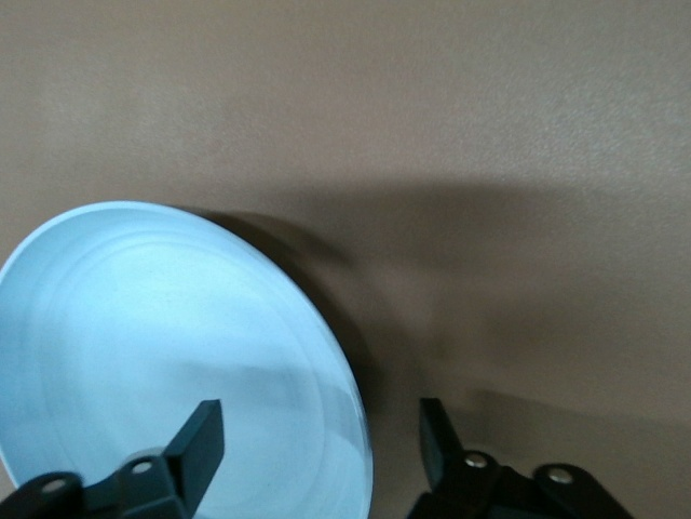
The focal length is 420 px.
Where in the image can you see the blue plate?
(163,346)

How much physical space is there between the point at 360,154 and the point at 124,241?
11.3cm

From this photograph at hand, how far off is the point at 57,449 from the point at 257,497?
0.350ft

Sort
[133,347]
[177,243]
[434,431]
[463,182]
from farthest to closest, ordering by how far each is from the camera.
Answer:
[133,347] → [177,243] → [463,182] → [434,431]

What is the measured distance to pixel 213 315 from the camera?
188mm

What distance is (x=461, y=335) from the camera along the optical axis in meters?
0.160

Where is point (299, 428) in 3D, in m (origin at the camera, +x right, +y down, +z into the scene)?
(-0.021, 0.072, 0.180)

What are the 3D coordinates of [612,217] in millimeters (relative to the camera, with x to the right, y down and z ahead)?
(87, -14, 136)

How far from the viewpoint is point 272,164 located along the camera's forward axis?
173 mm

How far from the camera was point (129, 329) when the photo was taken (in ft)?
0.671

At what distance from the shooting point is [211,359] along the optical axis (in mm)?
193

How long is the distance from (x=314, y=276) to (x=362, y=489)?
0.084 metres

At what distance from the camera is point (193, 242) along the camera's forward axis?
181 mm

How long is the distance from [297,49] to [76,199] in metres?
0.138

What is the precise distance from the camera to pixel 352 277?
0.558 ft

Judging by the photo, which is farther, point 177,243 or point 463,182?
point 177,243

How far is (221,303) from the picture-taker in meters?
0.185

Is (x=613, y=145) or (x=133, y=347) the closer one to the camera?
(x=613, y=145)
